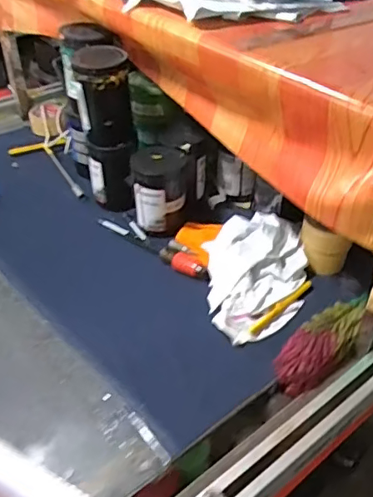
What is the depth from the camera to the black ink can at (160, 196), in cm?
110.5
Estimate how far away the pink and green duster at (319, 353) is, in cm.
88.8
